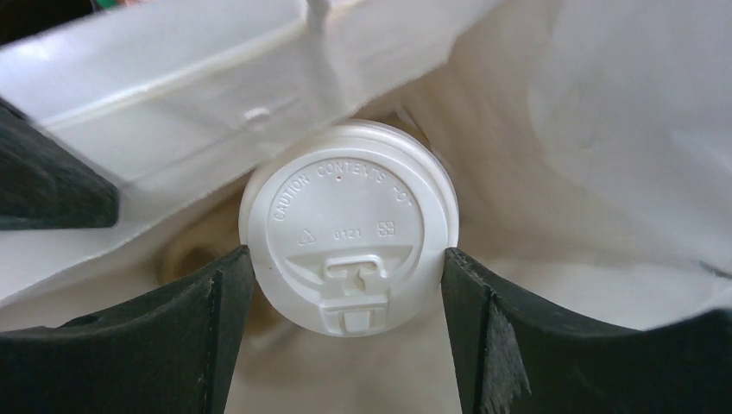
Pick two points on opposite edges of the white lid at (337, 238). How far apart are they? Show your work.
Actual size ~ 8.0 cm
Endpoints: (256, 276), (452, 186)
Size in pixels = sqrt((452 - 256)**2 + (276 - 186)**2) = 216 px
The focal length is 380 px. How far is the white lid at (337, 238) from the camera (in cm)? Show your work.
Depth = focal length * actual size / size in pixels = 380 * 8.0 / 216 = 14.1 cm
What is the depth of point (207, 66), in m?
0.079
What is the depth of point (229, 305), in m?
0.116
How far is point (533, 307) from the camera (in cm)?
8.4
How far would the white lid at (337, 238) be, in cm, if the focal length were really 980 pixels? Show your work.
Depth = focal length * actual size / size in pixels = 980 * 8.0 / 216 = 36.3 cm
